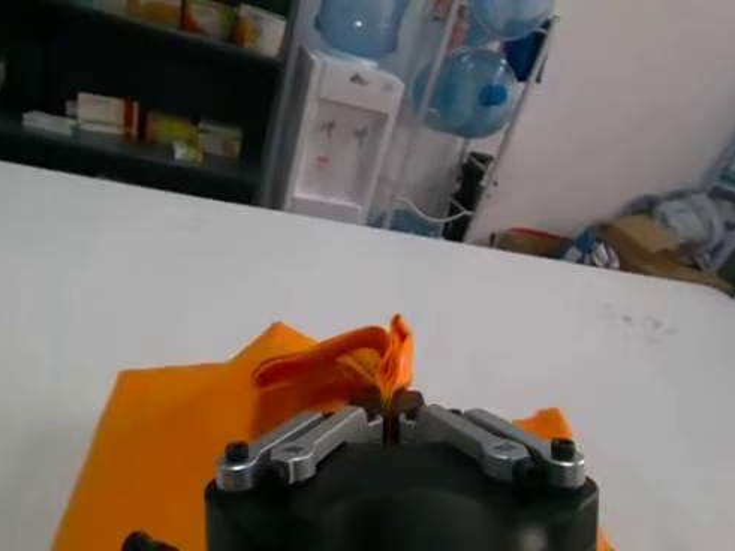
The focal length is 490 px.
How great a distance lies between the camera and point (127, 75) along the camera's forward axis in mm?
1624

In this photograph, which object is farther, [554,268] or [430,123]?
[430,123]

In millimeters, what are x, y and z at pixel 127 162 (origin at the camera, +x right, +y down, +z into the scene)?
(-754, -354, 1528)

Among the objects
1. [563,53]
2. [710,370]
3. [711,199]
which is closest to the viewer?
[710,370]

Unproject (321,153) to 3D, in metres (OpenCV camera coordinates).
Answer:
(-0.151, -0.392, 1.586)

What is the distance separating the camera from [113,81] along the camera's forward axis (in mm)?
1625

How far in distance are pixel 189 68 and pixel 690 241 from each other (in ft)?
7.51

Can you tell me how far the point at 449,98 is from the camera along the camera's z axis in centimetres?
158.2

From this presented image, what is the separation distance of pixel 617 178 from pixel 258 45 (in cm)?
176.6

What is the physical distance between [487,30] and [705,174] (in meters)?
1.62

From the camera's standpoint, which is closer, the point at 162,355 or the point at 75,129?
the point at 162,355

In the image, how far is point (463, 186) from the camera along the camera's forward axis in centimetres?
204.2

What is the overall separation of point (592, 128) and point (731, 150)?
77.6cm

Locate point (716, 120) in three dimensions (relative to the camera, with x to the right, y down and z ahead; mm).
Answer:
(1615, -717, 2286)

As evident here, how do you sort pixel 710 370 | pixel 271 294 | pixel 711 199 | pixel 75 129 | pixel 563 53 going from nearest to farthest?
pixel 271 294, pixel 710 370, pixel 75 129, pixel 563 53, pixel 711 199

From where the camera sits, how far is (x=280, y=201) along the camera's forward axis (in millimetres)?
1669

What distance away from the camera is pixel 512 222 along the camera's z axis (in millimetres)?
2356

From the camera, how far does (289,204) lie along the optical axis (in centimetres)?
162.6

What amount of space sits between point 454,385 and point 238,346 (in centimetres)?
19.2

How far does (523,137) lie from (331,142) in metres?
0.98

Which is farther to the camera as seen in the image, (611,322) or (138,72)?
(138,72)

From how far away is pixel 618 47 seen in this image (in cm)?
200.2

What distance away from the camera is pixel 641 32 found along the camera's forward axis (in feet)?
6.51
